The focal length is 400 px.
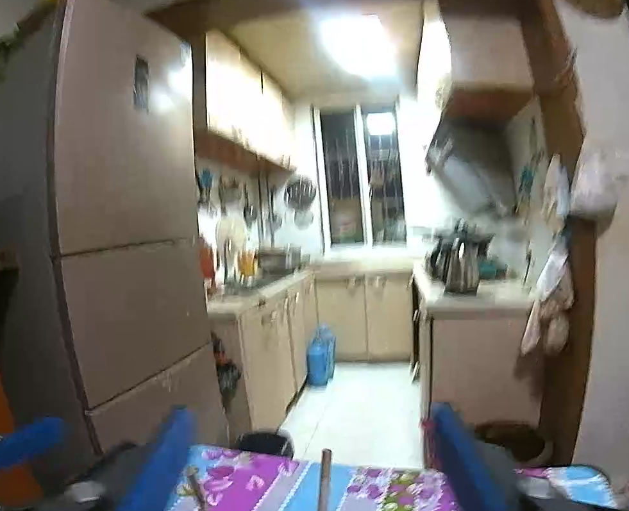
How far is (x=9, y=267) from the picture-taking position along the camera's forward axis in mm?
750

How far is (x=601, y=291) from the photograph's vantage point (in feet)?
3.531

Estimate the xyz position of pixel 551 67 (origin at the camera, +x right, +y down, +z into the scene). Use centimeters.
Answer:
(86.3, -73.7, 114.9)

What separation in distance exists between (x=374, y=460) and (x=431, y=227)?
7.051 ft

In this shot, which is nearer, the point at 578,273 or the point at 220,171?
the point at 578,273

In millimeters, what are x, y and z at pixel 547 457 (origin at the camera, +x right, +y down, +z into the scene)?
(879, 714, 1129)

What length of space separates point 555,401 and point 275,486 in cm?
134.1

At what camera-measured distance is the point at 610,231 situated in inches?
41.74

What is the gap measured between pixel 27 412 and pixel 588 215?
5.905ft

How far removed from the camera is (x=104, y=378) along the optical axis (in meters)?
0.795

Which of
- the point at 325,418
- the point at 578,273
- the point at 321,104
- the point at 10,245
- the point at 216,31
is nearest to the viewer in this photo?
the point at 10,245

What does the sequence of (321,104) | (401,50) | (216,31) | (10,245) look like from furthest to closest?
1. (321,104)
2. (401,50)
3. (216,31)
4. (10,245)

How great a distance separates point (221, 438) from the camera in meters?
1.253

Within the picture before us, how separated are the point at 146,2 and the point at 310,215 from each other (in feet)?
7.866

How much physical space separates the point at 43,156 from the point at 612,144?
1.670m

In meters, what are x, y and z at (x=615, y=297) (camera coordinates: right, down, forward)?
(1.044, 0.103, 1.066)

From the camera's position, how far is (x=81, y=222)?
777mm

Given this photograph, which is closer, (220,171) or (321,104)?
(220,171)

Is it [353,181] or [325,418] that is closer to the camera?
[325,418]

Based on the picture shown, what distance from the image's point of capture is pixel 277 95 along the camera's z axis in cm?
301.1

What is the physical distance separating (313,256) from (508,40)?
8.221 feet

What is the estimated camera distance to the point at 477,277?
1599 millimetres

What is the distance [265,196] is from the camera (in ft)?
11.636
